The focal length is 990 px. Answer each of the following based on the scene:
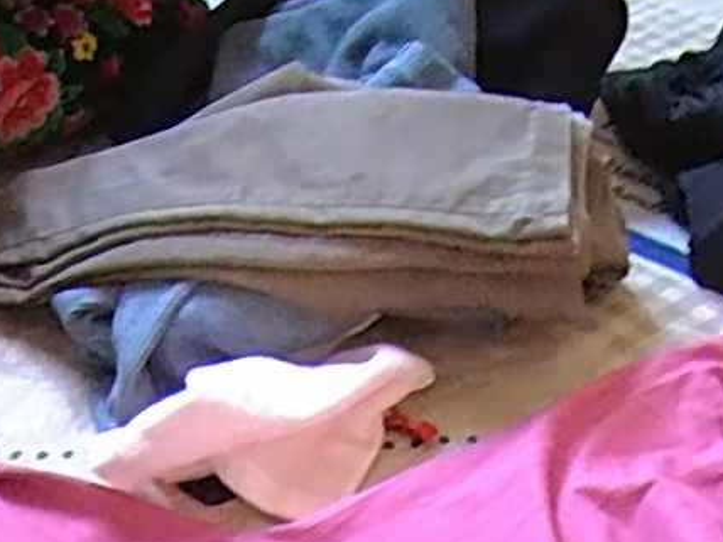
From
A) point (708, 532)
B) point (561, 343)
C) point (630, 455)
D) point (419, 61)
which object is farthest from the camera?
point (419, 61)

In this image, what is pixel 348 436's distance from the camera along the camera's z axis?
54.7 centimetres

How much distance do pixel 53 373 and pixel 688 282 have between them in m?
0.427

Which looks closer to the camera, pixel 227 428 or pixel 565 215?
pixel 227 428

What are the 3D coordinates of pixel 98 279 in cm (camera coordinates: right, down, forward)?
(-15.8, 0.5, 58.4)

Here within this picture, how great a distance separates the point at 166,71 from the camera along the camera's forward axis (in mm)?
847

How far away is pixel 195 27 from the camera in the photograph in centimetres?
85.1

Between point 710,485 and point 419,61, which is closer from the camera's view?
point 710,485

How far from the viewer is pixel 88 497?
0.518 m

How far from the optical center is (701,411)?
0.581 m

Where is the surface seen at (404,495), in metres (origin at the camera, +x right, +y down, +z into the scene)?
(0.022, 0.116, 0.523)

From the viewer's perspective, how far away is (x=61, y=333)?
0.608m

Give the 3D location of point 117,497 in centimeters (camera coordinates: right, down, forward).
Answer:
(-12.9, 11.9, 51.9)

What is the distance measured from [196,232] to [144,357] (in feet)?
0.260

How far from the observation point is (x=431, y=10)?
776 mm

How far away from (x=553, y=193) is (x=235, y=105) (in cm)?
22.1

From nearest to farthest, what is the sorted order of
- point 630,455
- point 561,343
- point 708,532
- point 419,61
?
point 708,532
point 630,455
point 561,343
point 419,61

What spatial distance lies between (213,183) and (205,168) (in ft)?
0.057

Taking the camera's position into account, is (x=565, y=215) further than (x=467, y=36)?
No

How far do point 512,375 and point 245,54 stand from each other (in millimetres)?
393

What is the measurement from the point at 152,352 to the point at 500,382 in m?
0.211

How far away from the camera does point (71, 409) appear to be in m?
0.568

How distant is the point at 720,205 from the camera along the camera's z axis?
69.8 cm
